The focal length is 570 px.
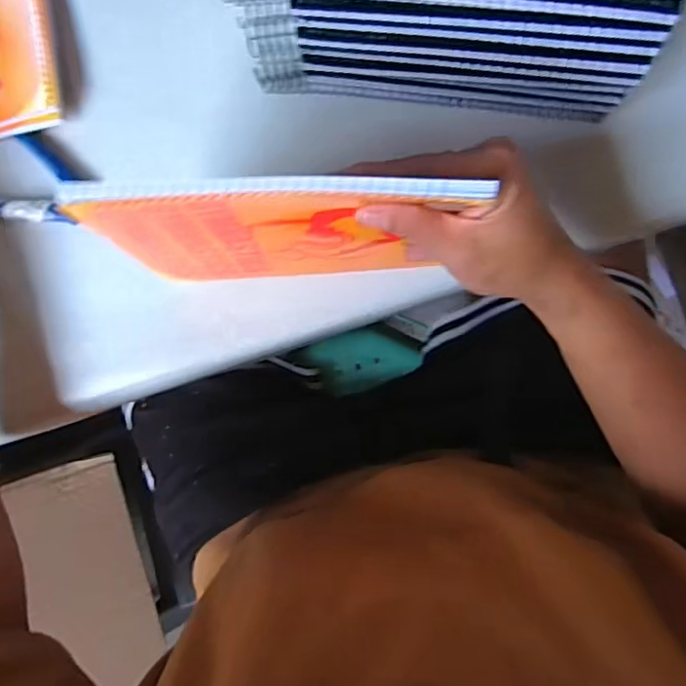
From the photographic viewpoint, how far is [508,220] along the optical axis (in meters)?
0.268

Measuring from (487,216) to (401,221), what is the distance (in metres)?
0.040

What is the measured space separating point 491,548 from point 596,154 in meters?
0.256

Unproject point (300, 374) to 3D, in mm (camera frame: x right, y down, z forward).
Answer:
(-45, 32, 596)

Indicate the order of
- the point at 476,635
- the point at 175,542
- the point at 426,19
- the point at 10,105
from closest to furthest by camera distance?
the point at 476,635, the point at 426,19, the point at 10,105, the point at 175,542

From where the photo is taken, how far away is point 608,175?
1.242ft

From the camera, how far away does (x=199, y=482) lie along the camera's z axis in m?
0.540

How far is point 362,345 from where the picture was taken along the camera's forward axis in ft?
2.041

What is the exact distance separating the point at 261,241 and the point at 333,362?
305mm

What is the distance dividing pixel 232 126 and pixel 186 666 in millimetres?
342

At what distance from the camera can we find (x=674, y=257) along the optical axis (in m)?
1.091

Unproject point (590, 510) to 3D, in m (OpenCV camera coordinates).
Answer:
(0.131, 0.088, 0.325)

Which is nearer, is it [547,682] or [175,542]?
[547,682]

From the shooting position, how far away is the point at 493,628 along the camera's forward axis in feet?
0.822

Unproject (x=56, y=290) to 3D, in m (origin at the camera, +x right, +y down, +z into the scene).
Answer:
(-0.217, -0.040, 0.413)

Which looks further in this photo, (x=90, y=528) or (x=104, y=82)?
(x=90, y=528)

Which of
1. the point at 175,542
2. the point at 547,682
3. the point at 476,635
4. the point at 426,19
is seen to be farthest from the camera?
the point at 175,542

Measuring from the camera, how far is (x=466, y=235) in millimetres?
277

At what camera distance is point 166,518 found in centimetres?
55.5

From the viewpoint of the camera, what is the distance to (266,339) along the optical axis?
0.399 metres

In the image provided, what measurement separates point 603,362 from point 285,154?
26.9 centimetres

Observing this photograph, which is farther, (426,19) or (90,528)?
(90,528)

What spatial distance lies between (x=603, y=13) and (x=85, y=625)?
0.719 m
